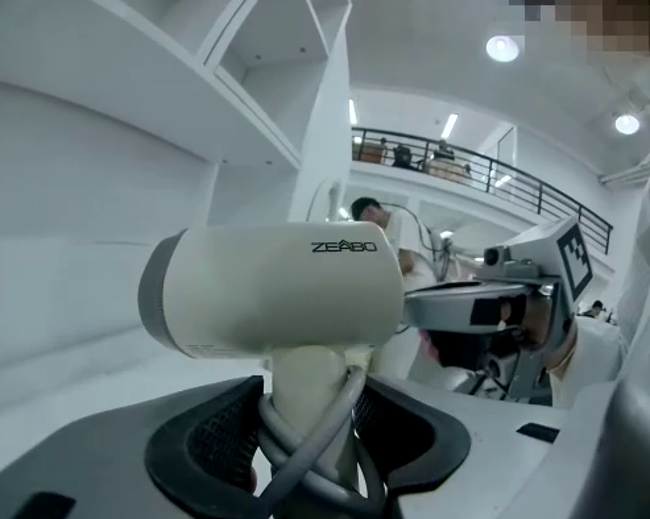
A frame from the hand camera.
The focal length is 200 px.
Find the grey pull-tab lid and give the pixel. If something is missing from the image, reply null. null
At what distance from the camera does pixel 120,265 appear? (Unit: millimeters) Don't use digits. two hundred eighty-three millimetres
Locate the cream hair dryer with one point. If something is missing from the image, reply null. 274,293
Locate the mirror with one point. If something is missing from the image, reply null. null
